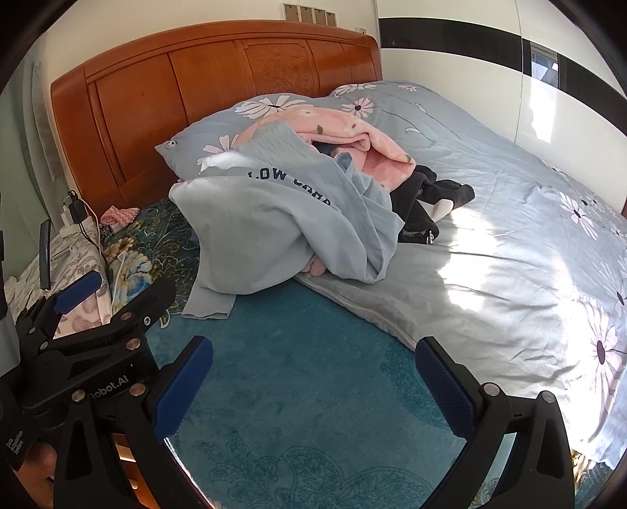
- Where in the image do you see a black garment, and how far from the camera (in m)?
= [427, 200], 0.45 m
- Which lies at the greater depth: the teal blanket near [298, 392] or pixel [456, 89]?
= pixel [456, 89]
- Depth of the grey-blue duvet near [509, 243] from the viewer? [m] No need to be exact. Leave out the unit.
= 0.35
